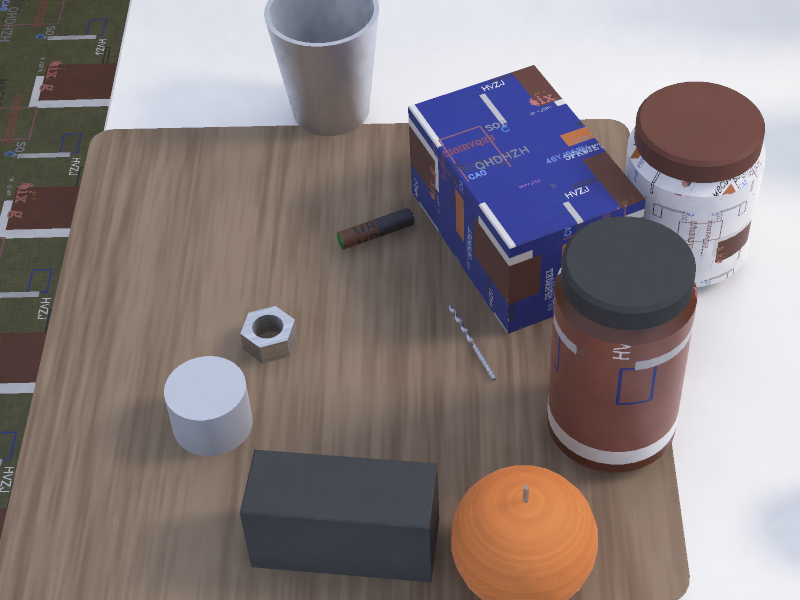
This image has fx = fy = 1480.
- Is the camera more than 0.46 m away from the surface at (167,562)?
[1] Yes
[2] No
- 1
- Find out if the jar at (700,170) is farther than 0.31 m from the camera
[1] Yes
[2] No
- 1
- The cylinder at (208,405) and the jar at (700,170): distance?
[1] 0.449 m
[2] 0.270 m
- 2
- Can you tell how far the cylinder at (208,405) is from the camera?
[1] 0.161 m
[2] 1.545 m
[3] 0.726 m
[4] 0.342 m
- 3
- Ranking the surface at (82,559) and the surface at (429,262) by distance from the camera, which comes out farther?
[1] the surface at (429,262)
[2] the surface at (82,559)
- 1
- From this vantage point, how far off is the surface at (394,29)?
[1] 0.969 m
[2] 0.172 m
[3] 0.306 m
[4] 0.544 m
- 1
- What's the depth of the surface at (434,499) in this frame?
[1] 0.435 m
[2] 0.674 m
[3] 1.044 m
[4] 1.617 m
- 2
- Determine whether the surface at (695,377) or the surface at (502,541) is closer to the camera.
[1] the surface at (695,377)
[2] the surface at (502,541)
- 2
